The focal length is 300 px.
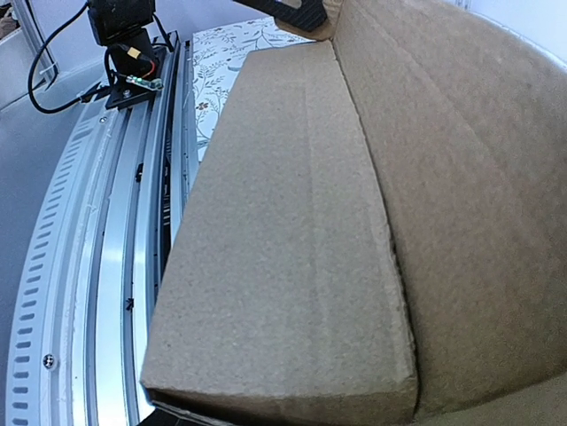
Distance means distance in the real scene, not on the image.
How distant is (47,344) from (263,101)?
202mm

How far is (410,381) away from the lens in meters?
0.041

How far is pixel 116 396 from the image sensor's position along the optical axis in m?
0.129

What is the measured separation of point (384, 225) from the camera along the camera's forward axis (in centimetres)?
6.5

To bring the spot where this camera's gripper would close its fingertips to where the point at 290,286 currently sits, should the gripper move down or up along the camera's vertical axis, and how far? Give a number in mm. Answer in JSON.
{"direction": "up", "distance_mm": 39}

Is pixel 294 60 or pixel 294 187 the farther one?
pixel 294 60

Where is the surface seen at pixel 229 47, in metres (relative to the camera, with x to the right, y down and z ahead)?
(-0.085, -0.250, 0.412)

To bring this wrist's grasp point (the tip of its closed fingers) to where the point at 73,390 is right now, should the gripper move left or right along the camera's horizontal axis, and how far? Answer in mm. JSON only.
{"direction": "left", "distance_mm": 128}

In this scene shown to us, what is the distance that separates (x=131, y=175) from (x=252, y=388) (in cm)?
24.5

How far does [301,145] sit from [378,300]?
52 mm

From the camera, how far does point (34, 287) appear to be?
0.568 ft

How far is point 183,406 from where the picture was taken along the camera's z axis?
0.045m

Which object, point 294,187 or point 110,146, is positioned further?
point 110,146

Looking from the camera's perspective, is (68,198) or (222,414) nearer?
(222,414)

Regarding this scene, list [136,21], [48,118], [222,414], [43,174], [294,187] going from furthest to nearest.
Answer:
1. [48,118]
2. [136,21]
3. [43,174]
4. [294,187]
5. [222,414]

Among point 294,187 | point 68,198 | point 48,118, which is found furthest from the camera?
point 48,118

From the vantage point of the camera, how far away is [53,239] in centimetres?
20.1

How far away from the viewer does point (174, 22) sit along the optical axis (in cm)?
51.9

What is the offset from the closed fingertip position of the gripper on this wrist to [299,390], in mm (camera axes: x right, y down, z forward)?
(1, -25, -52)

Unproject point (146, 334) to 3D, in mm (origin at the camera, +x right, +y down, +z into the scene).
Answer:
(-80, 71, 153)

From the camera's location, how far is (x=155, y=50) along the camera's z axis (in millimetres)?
433

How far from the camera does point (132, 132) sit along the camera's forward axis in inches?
11.30

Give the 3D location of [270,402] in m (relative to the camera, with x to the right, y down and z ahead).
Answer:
(-0.002, 0.030, 0.042)

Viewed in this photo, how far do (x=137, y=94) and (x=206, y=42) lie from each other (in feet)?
0.638

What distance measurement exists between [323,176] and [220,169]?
2.8cm

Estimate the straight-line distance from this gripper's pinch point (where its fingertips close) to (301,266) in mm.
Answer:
54
